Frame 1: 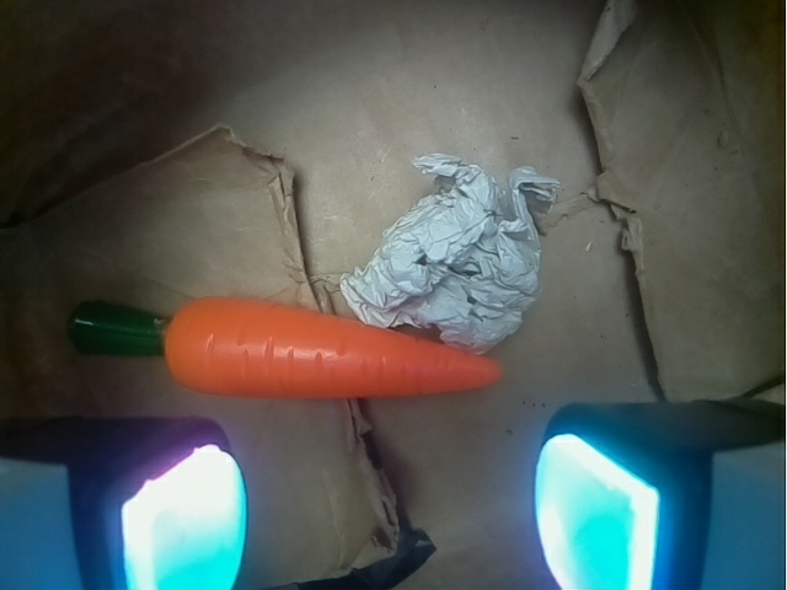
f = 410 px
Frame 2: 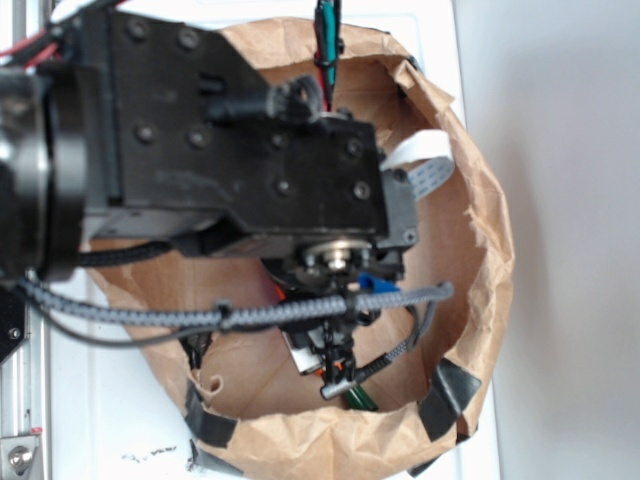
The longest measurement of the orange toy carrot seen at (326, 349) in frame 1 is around 0.13 metres.
